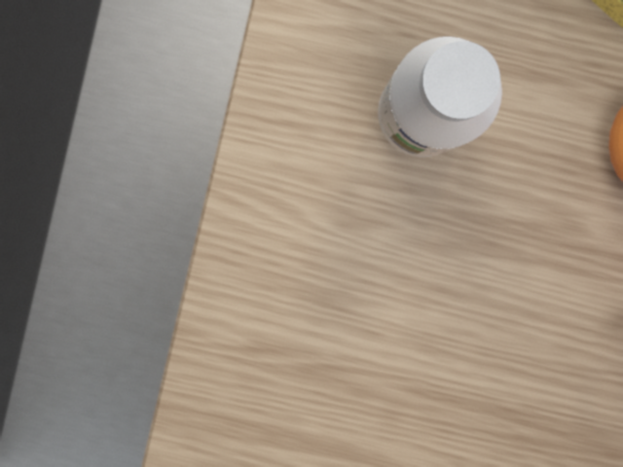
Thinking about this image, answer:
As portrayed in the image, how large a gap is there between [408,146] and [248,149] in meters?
0.089

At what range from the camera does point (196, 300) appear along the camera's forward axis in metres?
0.462

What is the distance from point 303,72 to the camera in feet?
1.503

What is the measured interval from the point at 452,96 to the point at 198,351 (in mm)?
205

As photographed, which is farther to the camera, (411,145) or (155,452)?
(155,452)

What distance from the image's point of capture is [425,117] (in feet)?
1.185

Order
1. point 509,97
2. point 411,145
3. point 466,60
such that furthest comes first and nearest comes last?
1. point 509,97
2. point 411,145
3. point 466,60

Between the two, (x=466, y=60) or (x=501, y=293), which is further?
(x=501, y=293)

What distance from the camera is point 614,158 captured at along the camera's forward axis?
1.412ft

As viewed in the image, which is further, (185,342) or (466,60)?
(185,342)

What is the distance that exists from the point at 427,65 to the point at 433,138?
1.64 inches

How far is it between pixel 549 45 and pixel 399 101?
0.130 meters

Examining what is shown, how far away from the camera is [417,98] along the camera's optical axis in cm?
35.9

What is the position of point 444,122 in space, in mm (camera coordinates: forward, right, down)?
(358, 55, -46)

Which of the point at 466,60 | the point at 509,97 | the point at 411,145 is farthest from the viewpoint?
the point at 509,97

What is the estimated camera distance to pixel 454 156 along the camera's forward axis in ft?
1.507

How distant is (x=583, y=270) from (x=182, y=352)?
217 millimetres

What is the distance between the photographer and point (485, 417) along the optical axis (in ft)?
1.522

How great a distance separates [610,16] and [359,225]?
0.170 meters

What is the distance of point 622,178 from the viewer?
43.2 centimetres

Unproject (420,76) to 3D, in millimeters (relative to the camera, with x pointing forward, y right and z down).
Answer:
(352, 44, -64)

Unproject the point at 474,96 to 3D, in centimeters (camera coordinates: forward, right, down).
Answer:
(34.0, 6.4, -5.3)

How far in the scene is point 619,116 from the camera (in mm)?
428
